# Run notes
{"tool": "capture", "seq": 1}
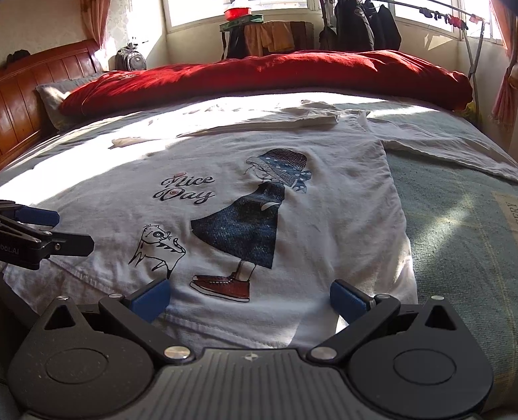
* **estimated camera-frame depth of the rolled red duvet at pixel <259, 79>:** 70.0 centimetres
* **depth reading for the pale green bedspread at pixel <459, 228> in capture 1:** 16.8 centimetres
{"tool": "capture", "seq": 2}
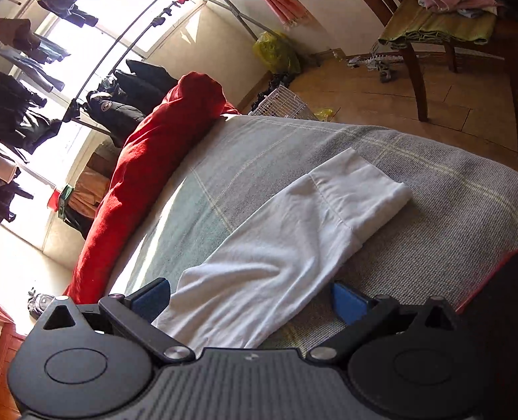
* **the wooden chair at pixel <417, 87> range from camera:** 61.2 centimetres
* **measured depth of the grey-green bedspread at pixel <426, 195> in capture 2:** 13.8 centimetres
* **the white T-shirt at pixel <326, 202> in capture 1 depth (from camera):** 20.4 centimetres
